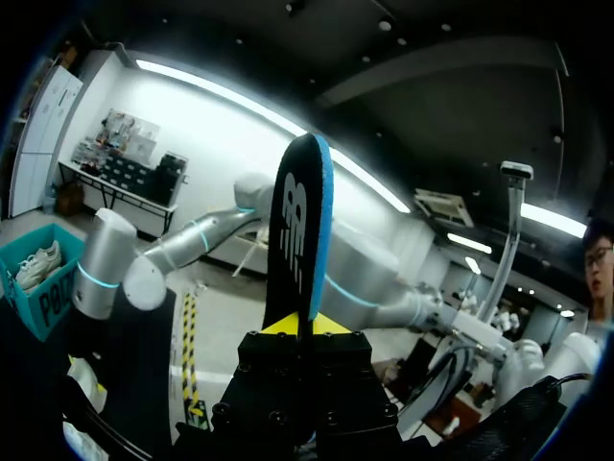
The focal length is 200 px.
depth of point (180, 94) (meters) ... 2.01
point (144, 222) distance from lens (meters) ... 2.35
nearest to cam (point (222, 165)|point (173, 284)) ... point (173, 284)
point (217, 109) depth (from camera) (meters) ... 2.36
